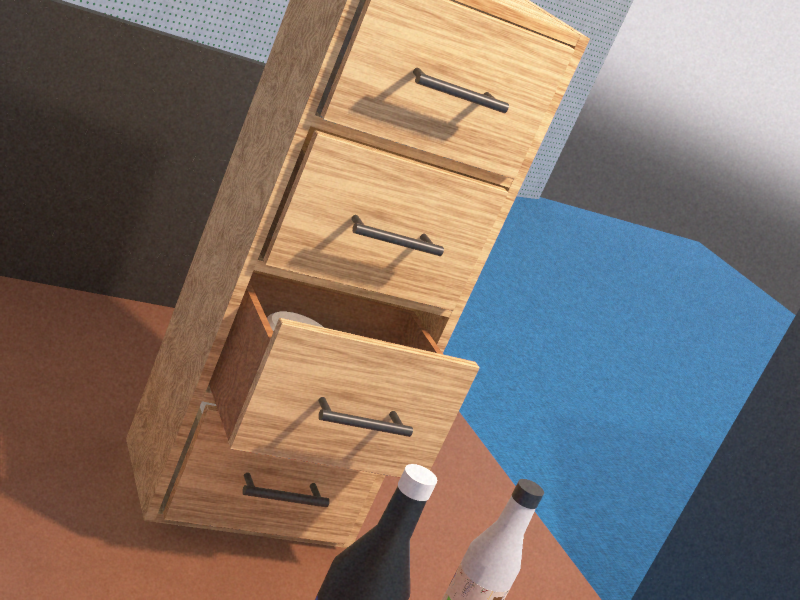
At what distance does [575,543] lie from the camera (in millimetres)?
3145

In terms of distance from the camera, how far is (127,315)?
1769 mm

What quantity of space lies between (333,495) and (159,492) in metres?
0.201

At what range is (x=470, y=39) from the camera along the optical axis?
1.170m

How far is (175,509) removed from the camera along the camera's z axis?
4.340 ft

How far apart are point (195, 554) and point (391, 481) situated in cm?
39.0

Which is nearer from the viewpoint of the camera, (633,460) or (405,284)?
(405,284)

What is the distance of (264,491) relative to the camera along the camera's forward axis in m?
1.308

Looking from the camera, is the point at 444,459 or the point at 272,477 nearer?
the point at 272,477

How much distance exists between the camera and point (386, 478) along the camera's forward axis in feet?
5.379

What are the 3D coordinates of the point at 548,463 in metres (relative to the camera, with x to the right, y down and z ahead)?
(0.440, 0.485, 3.525)

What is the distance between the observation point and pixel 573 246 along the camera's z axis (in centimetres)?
593.6

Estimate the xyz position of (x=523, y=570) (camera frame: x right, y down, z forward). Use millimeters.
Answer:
(163, 356, 1565)

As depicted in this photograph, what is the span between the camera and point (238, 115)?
1.741 m

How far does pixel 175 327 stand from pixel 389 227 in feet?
1.011

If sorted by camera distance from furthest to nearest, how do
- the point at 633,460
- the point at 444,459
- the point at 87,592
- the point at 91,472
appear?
the point at 633,460 → the point at 444,459 → the point at 91,472 → the point at 87,592

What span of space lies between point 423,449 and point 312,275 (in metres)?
0.221
